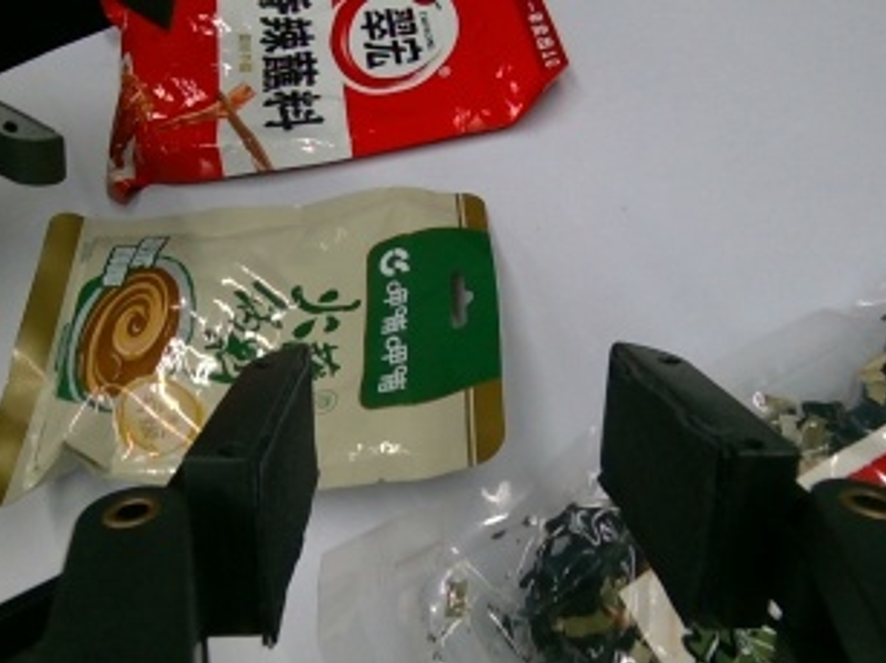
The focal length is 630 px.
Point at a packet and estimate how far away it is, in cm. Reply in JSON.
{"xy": [353, 275], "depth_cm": 24.2}
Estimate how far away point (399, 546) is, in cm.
19.5
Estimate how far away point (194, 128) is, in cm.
27.8
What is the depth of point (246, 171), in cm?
27.5
